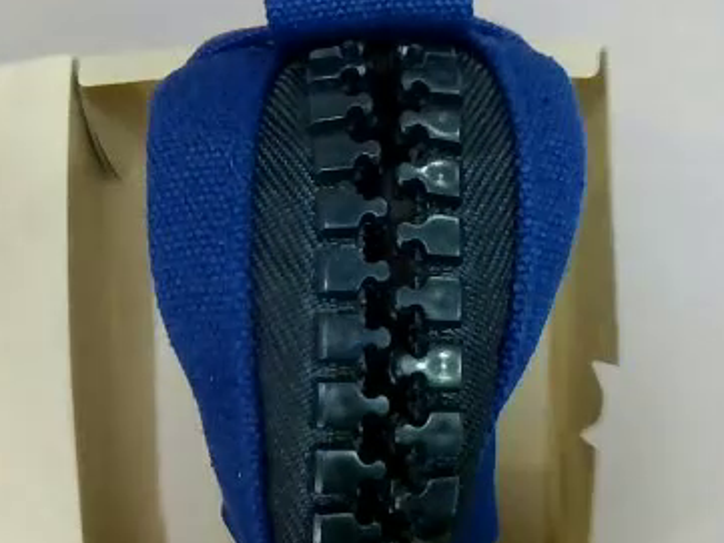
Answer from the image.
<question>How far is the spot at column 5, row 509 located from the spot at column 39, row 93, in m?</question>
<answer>approx 0.16 m</answer>
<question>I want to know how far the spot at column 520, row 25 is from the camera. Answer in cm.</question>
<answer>31 cm.</answer>
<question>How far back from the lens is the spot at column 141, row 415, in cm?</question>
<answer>Around 32 cm.</answer>
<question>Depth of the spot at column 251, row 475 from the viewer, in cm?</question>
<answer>Approximately 8 cm.</answer>
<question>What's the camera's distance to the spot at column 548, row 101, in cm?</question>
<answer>Close to 9 cm.</answer>
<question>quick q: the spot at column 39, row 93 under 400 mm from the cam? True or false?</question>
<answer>true</answer>
